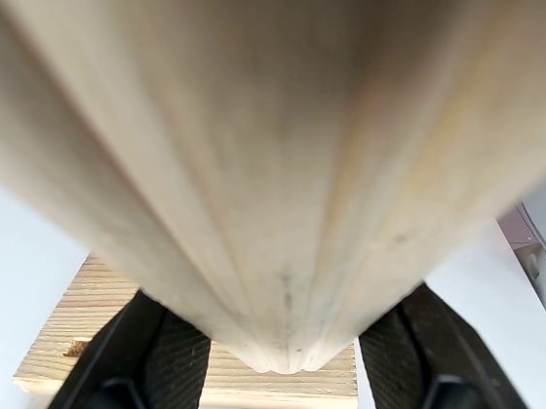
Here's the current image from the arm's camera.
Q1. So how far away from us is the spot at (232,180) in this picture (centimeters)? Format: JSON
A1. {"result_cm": 4.4}

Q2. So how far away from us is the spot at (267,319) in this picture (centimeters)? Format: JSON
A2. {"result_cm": 6.2}

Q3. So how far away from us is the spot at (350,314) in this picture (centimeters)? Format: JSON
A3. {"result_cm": 6.3}

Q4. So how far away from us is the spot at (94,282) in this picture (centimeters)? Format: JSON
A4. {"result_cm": 19.7}

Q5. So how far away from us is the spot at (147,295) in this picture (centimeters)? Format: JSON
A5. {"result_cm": 6.4}

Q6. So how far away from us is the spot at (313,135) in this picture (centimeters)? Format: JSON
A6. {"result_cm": 4.1}

